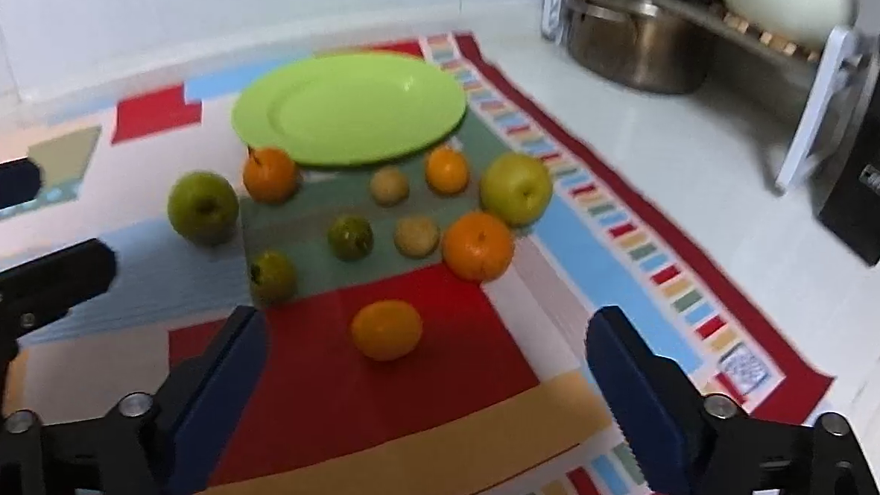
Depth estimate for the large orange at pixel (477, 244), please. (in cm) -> 25.6 centimetres
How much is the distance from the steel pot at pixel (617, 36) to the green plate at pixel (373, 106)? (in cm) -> 28.9 centimetres
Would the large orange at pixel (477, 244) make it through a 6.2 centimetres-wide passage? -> yes
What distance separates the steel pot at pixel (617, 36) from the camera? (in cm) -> 47.9 centimetres
